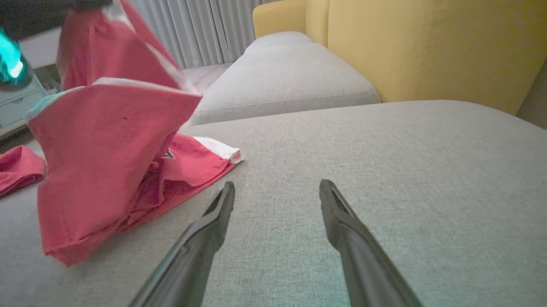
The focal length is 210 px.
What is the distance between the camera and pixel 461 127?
0.271m

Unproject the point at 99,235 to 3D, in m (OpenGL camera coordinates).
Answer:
(-0.133, -0.050, -0.158)

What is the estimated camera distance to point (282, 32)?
2414 mm

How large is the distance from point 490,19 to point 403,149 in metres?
0.417

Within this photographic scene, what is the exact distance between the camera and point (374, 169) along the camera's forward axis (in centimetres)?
21.7

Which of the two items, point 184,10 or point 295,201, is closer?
point 295,201

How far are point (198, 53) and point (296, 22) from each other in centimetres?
174.9

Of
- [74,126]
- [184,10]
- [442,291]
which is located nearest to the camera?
[442,291]

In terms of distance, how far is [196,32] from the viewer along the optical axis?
3.146 meters

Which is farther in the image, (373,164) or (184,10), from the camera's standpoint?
(184,10)

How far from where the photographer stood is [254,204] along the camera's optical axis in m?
0.195

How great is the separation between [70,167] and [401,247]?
24.7cm

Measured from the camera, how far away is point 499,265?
13.0 centimetres

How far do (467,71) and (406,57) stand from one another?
13.1 cm

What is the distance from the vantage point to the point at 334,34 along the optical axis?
116.1 centimetres

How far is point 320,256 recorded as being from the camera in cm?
15.0

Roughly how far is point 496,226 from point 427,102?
1.029 feet

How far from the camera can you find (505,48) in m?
0.411

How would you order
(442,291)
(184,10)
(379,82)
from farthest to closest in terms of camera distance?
(184,10)
(379,82)
(442,291)

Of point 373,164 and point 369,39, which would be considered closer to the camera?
point 373,164

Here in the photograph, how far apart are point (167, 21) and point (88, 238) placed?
3971 mm

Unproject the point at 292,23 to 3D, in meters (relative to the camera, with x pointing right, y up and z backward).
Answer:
(0.209, 1.686, -2.376)

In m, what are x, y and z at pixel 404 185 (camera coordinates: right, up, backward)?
(0.122, -0.014, -0.195)
